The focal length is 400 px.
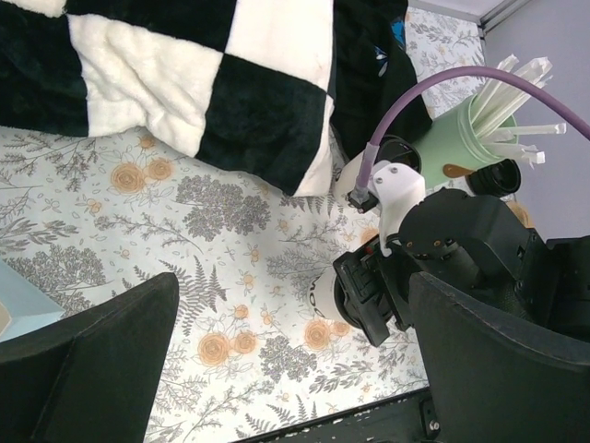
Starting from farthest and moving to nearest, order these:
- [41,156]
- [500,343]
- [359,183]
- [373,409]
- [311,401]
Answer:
[373,409]
[311,401]
[41,156]
[359,183]
[500,343]

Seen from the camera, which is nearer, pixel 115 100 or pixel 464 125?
pixel 115 100

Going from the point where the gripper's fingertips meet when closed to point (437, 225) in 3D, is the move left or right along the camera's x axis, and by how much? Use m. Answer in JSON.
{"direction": "right", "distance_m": 0.092}

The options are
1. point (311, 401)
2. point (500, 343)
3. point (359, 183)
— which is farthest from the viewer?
point (311, 401)

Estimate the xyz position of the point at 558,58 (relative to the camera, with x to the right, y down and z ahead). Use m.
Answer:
(0.532, -0.329, 0.787)

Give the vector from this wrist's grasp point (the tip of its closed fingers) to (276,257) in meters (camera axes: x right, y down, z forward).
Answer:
(-0.027, 0.030, 0.410)

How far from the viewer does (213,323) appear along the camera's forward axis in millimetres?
505

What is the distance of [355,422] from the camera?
0.556 m

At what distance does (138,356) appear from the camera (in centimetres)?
11.1

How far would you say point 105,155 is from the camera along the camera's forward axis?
19.39 inches

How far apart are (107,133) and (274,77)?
19.9cm

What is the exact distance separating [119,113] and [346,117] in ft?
1.099

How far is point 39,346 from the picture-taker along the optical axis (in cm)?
7.6

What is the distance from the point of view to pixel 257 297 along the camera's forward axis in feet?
1.760

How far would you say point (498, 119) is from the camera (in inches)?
22.60

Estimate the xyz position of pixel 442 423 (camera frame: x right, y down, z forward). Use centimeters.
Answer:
(4.4, 6.0, 11.6)

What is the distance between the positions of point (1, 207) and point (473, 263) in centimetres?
47.6

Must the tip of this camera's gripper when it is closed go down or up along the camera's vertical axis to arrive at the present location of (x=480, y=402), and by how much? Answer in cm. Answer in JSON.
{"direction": "down", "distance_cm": 2.2}

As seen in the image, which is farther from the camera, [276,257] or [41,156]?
[276,257]

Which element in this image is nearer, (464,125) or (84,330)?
(84,330)

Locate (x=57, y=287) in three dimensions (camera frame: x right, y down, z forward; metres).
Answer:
(-0.265, 0.074, 0.443)

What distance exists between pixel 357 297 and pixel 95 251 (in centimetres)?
31.0

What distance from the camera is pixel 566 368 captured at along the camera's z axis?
0.202 ft

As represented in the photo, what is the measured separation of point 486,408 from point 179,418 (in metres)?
0.459

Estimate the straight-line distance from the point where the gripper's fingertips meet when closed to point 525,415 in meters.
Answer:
0.089

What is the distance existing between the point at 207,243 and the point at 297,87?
0.227m

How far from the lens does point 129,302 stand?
108 mm
